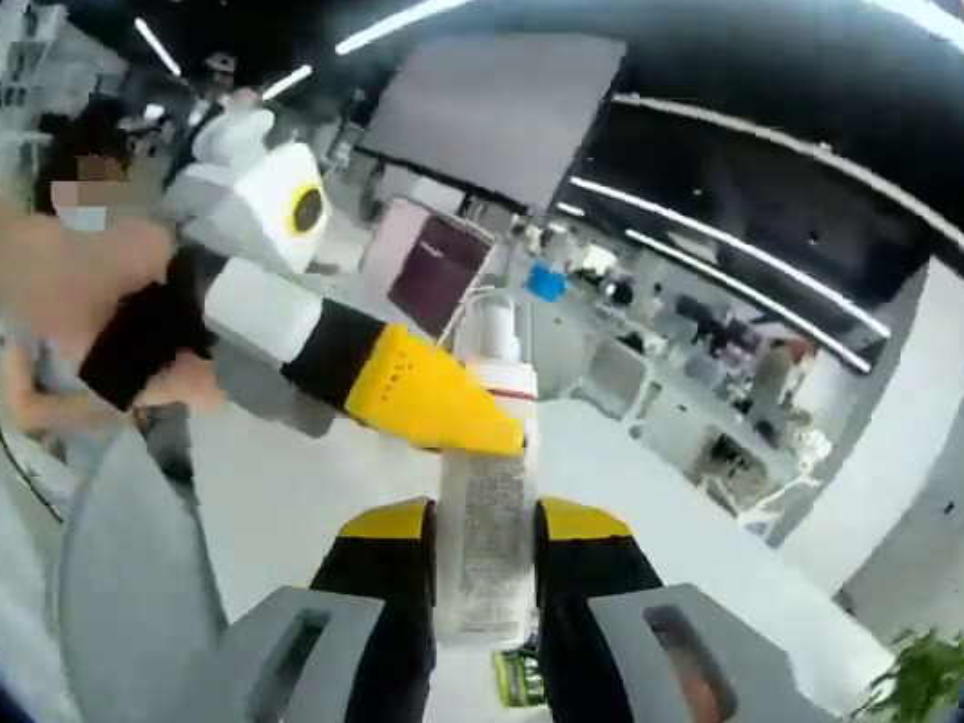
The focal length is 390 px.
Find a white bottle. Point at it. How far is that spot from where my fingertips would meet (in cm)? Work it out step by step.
Where the fingertips would meet: pixel (520, 490), depth ≈ 12.8 cm
White bottle: pixel (484, 513), depth ≈ 10.2 cm
Ahead = object depth - fingertip depth = 10.2 - 12.8 = -2.6 cm
Right of the fingertips ≈ -1.2 cm
Down from the fingertips ≈ -0.4 cm
Total distance = sqrt(ahead^2 + right^2 + down^2) = sqrt((-2.6)^2 + (-1.2)^2 + (-0.4)^2) = 2.9 cm
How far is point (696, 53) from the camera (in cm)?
176.4
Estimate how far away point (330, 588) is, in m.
0.06
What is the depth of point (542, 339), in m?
2.92
